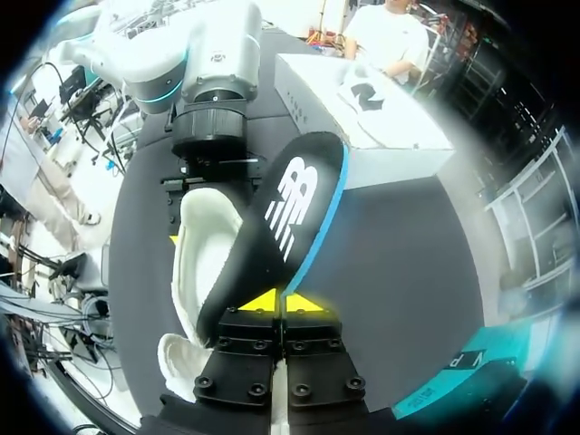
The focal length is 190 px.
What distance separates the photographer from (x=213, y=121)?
123mm

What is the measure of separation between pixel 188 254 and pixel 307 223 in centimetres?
13.1

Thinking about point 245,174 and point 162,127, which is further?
point 162,127

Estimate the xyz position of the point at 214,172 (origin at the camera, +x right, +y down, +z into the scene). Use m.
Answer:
(-0.076, -0.051, 0.196)

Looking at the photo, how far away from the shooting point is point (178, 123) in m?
0.12

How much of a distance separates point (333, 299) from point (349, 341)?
0.07 metres

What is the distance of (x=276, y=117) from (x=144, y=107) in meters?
0.27

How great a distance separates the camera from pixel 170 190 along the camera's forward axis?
0.19 m

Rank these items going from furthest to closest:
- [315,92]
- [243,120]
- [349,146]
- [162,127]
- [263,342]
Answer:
[162,127], [315,92], [349,146], [243,120], [263,342]

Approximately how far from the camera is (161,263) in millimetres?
231

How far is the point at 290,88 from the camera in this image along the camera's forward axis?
1.106 ft

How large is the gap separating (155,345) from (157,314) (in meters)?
0.05

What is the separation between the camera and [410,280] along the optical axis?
242 millimetres

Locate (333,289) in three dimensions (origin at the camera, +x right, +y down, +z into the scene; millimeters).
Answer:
(64, 92, 234)

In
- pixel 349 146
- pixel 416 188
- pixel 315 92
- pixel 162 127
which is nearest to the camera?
pixel 349 146

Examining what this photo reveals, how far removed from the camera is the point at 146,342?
178mm

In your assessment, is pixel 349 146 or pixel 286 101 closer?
pixel 349 146

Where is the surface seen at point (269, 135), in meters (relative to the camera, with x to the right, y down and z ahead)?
(-0.027, -0.161, 0.342)

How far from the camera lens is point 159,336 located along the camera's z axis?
0.19m

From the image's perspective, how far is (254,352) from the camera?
0.06 meters

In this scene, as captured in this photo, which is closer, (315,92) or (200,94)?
(200,94)

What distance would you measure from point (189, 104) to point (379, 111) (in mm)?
373

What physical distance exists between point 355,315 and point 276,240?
18.9cm
